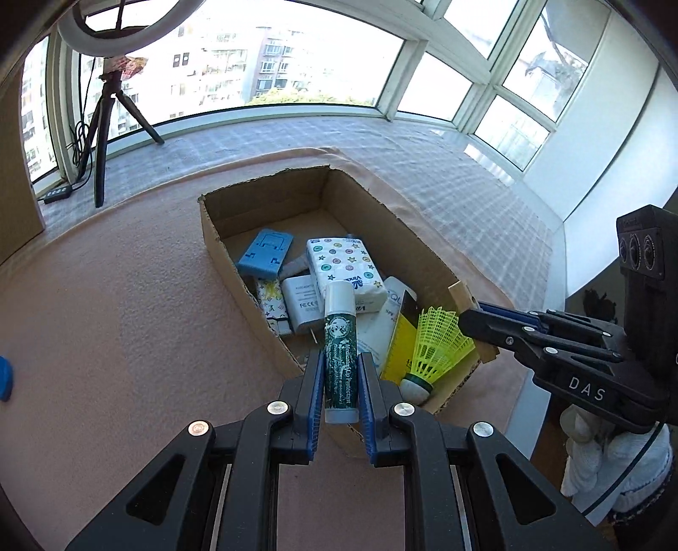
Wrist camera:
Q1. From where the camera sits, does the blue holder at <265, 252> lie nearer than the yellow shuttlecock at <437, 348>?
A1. nope

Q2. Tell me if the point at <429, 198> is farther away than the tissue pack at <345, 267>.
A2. yep

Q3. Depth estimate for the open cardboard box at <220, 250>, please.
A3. 7.3 inches

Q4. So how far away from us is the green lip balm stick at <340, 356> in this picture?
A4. 4.4 inches

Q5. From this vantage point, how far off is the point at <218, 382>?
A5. 7.2 inches

